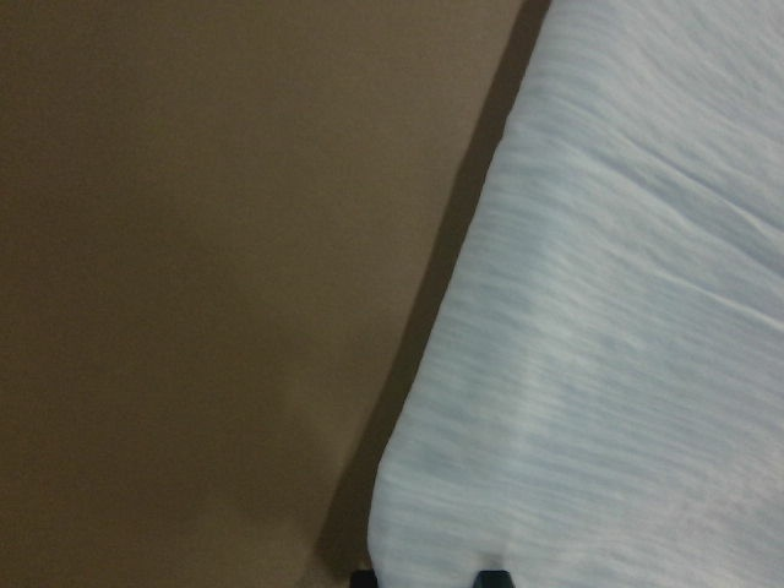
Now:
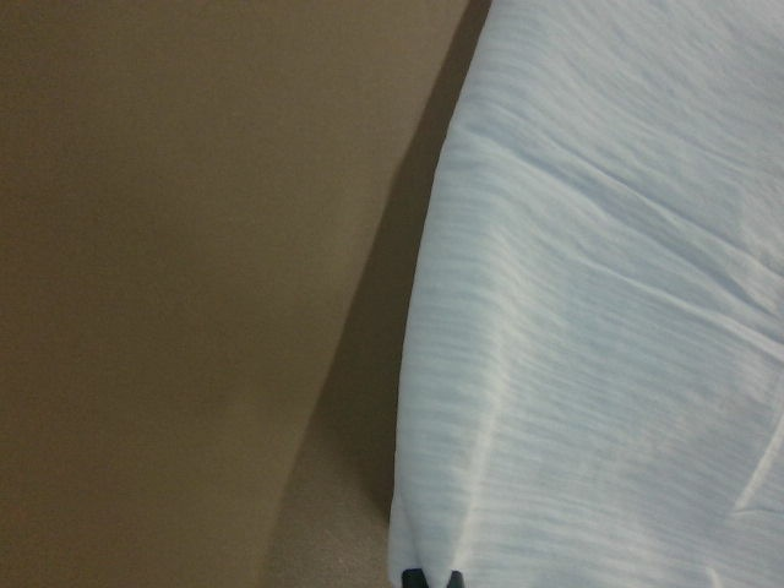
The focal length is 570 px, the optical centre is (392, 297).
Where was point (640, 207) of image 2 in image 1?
[723, 213]
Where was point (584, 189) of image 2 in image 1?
[662, 192]
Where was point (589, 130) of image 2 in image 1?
[667, 127]
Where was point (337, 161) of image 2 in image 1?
[386, 162]
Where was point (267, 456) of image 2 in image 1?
[307, 493]
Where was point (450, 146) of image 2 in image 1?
[512, 145]
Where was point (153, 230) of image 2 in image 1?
[184, 241]
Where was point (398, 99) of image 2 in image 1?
[454, 94]
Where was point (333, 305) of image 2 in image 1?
[381, 324]
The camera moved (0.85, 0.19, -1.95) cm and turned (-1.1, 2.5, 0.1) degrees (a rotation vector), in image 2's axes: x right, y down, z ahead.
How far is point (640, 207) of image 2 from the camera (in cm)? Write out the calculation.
Match in image 1: (723, 213)
Lens distortion: small
With the camera's turn undone = (723, 213) rotated by (1.1, -2.5, -0.1) degrees = (691, 203)
Parallax in x = 691 - 640 = 51 px
Pixels from centre = 691 - 392 = 299 px
Depth = (focal length × move right - pixels from centre × move ahead) / parallax = (570 × 0.85 - 299 × (-1.95)) / 51 = (484.5 - (-583.05)) / 51 = 1067.55 / 51 = 20.9 cm
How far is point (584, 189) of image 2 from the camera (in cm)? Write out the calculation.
Match in image 1: (662, 192)
Lens distortion: small
With the camera's turn undone = (662, 192) rotated by (1.1, -2.5, -0.1) degrees = (633, 182)
Parallax in x = 633 - 584 = 49 px
Pixels from centre = 633 - 392 = 241 px
Depth = (focal length × move right - pixels from centre × move ahead) / parallax = (570 × 0.85 - 241 × (-1.95)) / 49 = (484.5 - (-469.95)) / 49 = 954.45 / 49 = 19.5 cm
